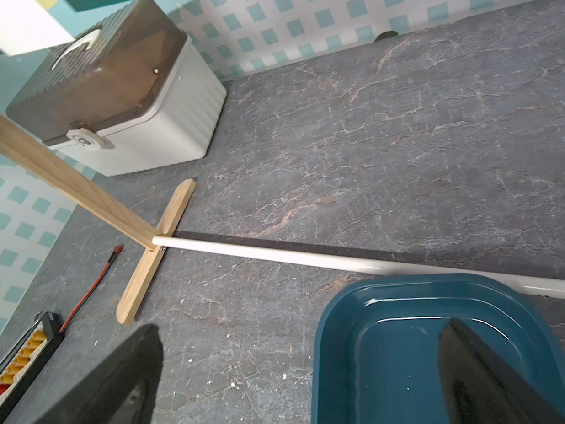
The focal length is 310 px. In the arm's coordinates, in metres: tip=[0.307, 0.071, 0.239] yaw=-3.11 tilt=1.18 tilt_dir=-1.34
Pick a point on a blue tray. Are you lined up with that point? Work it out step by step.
Blue tray: at (367, 383)
Where the gripper would land if lowered straight down: (423, 405)
Offset right in the image ≈ -0.044 m
Offset up in the image ≈ 0.016 m
Image right, in the arm's axes = (cos(yaw), sin(yaw)) = (cos(-3.11), sin(-3.11)) = (-1.000, -0.032)
Image up, in the arm's axes = (-sin(yaw), cos(yaw)) = (0.032, -1.000)
Move = offset right × image right + offset up × image up = -0.044 × (-1.000, -0.032) + 0.016 × (0.032, -1.000) = (0.045, -0.015) m
Goal = tip + move = (0.307, 0.071) + (0.045, -0.015) = (0.352, 0.056) m
Distance to move = √(0.045² + (-0.015)²) = 0.047 m
Lined up (within 0.02 m)? 0.047 ≥ 0.02, so no
